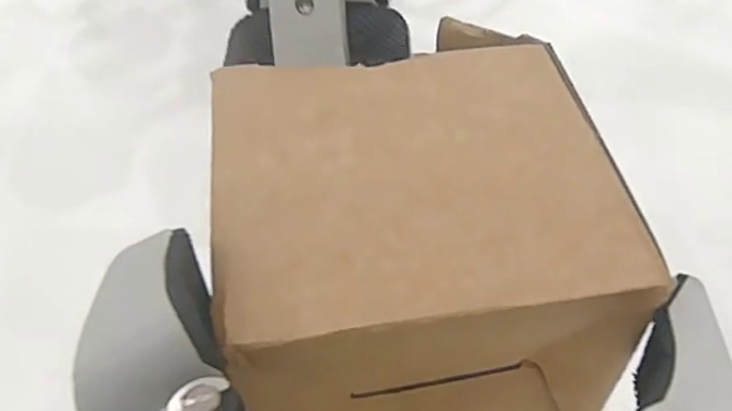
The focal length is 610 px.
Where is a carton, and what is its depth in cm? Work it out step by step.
Location: (400, 196)
Endpoints: (212, 304), (640, 208)
Size in pixels = √((640 − 212)² + (304 − 208)²) = 439 px
Physical size ≈ 7.9 cm
Distance from the camera = focal length × physical size / size in pixels = 610 × 7.9 / 439 = 11.0 cm
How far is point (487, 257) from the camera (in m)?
0.11
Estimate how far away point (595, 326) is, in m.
0.11
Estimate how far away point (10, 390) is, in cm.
17.3
